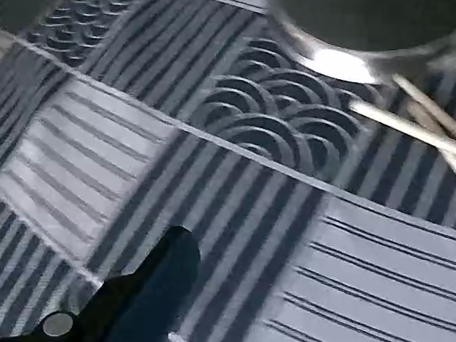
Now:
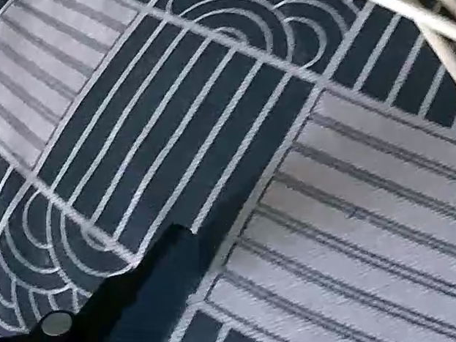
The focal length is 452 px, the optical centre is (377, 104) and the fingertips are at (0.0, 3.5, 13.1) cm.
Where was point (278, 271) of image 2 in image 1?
out of view
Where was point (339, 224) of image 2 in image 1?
[353, 308]
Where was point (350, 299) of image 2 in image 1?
out of view
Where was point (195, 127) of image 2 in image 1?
[227, 229]
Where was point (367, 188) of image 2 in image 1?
[375, 278]
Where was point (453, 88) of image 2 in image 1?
[445, 191]
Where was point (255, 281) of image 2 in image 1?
out of view
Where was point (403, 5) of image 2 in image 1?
[399, 121]
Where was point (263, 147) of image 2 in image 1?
[286, 245]
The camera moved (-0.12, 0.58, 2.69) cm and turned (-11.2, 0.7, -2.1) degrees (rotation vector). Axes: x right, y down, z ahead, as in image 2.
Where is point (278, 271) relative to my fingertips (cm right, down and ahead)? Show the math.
Same point in image 1: out of view, so can't triangulate
Depth by eye ≈ 11.3 cm
Right of the camera ≈ -2.7 cm
Down from the camera ≈ 4.5 cm
From the fingertips = (right, down, depth) - fingertips = (-2.7, 4.5, 11.3) - (0.0, 3.5, 13.1) = (-2.7, 1.0, -1.8) cm
Would closing now pinch that exact spot? maybe
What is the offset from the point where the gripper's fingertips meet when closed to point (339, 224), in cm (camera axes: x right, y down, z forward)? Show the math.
Same point in image 1: (353, 308)
Lens distortion: too large to triangulate
Depth by eye ≈ 12.0 cm
Right of the camera = (x - centre x) · depth / focal length = (339 - 377) · 12.0 / 452 = -1.0 cm
Down from the camera = (y - centre y) · depth / focal length = (224 - 104) · 12.0 / 452 = 3.2 cm
From the fingertips = (right, down, depth) - fingertips = (-1.0, 3.2, 12.0) - (0.0, 3.5, 13.1) = (-1.0, -0.3, -1.1) cm
Would closing now pinch that exact spot? yes
